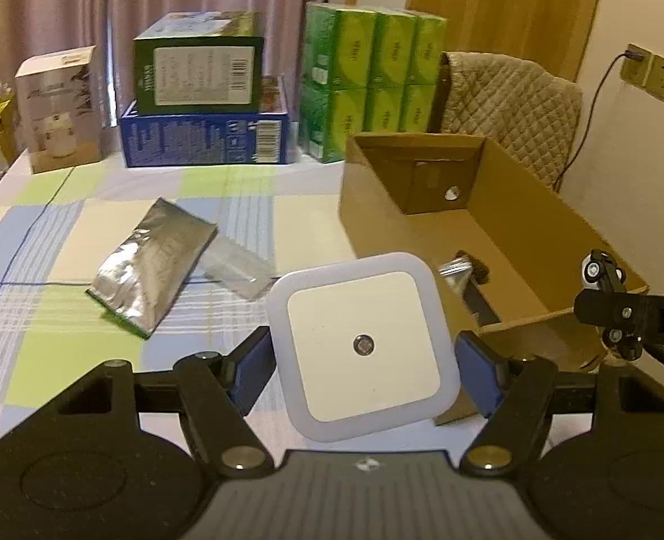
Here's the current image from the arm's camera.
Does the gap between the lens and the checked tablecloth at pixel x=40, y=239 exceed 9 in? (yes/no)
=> yes
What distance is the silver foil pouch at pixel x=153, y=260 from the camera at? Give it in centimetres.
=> That's 42.7 cm.
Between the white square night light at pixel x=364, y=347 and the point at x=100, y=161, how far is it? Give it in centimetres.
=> About 68.2 cm, straight-line.
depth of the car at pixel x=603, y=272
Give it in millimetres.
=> Approximately 196 mm.
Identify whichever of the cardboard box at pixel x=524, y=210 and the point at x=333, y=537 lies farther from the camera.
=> My answer is the cardboard box at pixel x=524, y=210.
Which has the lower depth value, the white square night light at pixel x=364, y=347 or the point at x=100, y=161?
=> The white square night light at pixel x=364, y=347, by the look of it.
